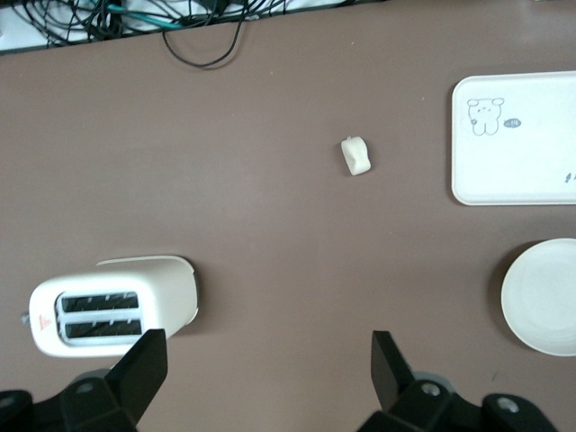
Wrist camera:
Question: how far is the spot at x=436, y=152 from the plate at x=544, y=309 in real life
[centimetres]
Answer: I get 33.0 cm.

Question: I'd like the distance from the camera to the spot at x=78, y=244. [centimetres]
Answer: It's roughly 70.7 cm from the lens.

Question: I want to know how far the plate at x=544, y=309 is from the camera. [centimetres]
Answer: Around 60.0 cm.

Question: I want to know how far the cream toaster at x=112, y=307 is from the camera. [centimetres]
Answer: 56.2 cm or so.

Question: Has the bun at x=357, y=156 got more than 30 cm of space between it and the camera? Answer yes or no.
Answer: Yes

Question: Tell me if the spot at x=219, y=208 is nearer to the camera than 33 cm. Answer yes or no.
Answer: No

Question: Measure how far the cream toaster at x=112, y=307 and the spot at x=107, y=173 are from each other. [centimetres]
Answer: I get 28.0 cm.

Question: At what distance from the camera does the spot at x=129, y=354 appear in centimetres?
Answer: About 12.8 cm.

